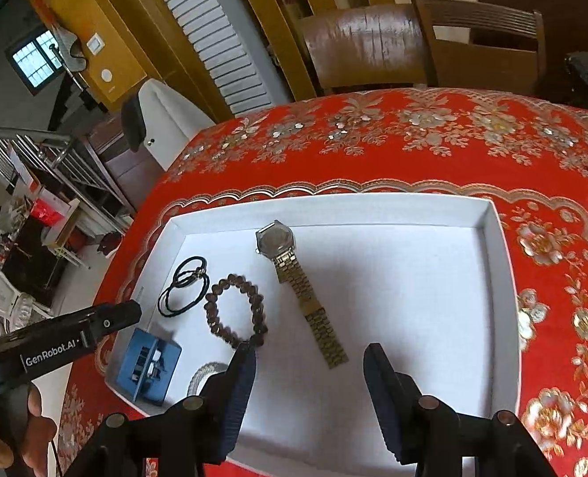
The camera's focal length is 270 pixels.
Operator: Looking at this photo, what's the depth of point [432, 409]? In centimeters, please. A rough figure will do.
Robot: 6cm.
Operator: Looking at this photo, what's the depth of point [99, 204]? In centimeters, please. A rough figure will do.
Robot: 185cm.
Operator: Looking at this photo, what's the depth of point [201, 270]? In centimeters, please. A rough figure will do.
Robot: 27cm.
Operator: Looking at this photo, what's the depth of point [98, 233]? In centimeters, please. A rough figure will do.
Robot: 233cm.
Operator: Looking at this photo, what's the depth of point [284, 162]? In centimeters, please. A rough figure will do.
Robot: 35cm.
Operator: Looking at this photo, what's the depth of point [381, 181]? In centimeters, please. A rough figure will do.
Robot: 27cm.
